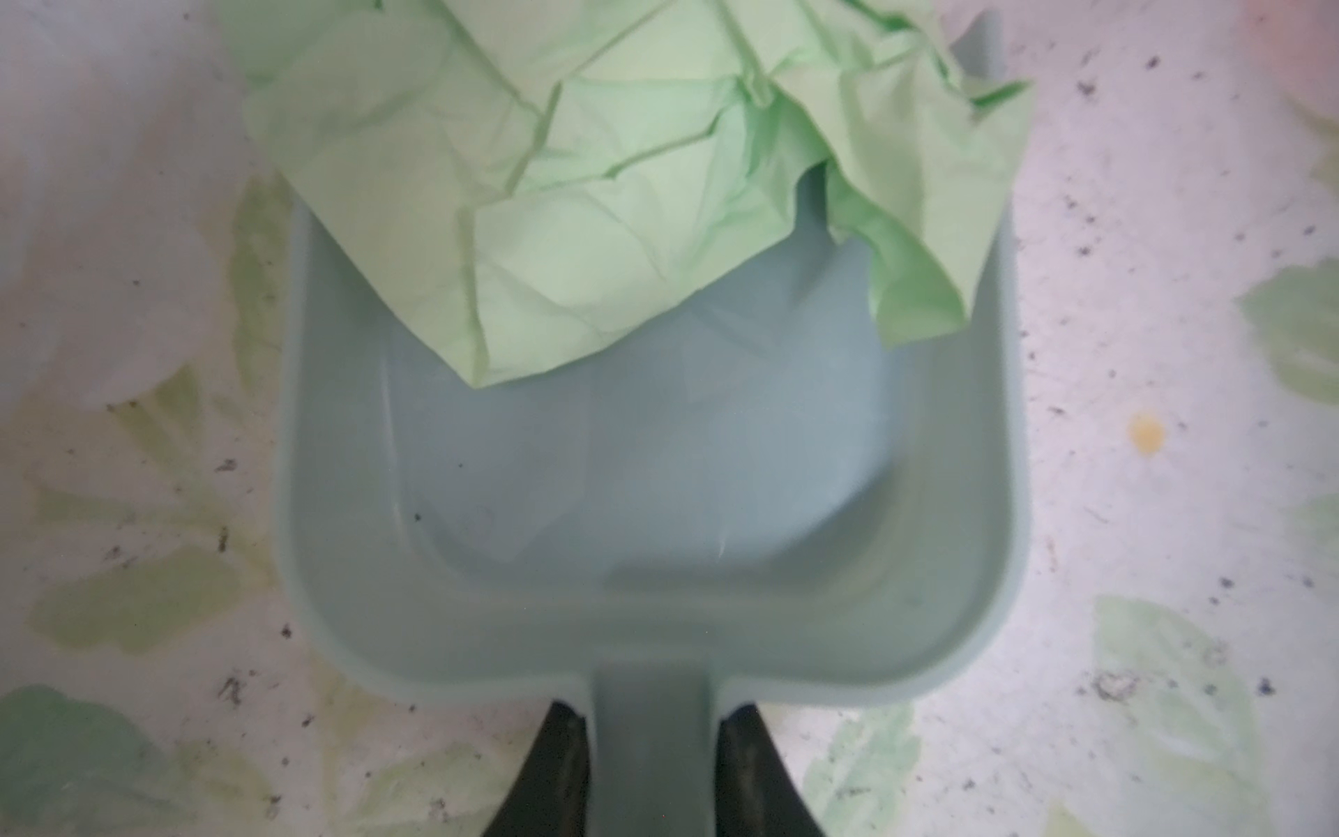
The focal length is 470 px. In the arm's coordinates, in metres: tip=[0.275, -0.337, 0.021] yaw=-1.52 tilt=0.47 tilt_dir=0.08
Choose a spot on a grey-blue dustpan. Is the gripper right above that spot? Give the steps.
Grey-blue dustpan: at (651, 471)
Where the gripper would land: (650, 675)
Error right in the picture ≈ 0.000 m
Error up in the picture ≈ 0.037 m
Picture right, in the arm's axes = (cos(yaw), sin(yaw)) = (cos(-1.52), sin(-1.52)) = (0.051, -0.999)
Picture up, in the arm's axes = (-sin(yaw), cos(yaw)) = (0.999, 0.051)
Move = error right × picture right + error up × picture up = 0.000 × (0.051, -0.999) + 0.037 × (0.999, 0.051) = (0.037, 0.002) m
Target = tip + move = (0.275, -0.337) + (0.037, 0.002) = (0.312, -0.335) m
Distance to move = √(0.037² + 0.002²) = 0.037 m
Lined up (within 0.02 m)? 0.037 ≥ 0.02, so no
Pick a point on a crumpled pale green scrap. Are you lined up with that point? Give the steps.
Crumpled pale green scrap: at (615, 181)
Where the gripper would land: (650, 675)
Error right in the picture ≈ -0.006 m
Error up in the picture ≈ 0.084 m
Picture right, in the arm's axes = (cos(yaw), sin(yaw)) = (cos(-1.52), sin(-1.52)) = (0.051, -0.999)
Picture up, in the arm's axes = (-sin(yaw), cos(yaw)) = (0.999, 0.051)
Move = error right × picture right + error up × picture up = -0.006 × (0.051, -0.999) + 0.084 × (0.999, 0.051) = (0.084, 0.010) m
Target = tip + move = (0.275, -0.337) + (0.084, 0.010) = (0.359, -0.327) m
Distance to move = √(0.084² + 0.010²) = 0.085 m
Lined up (within 0.02 m)? 0.085 ≥ 0.02, so no
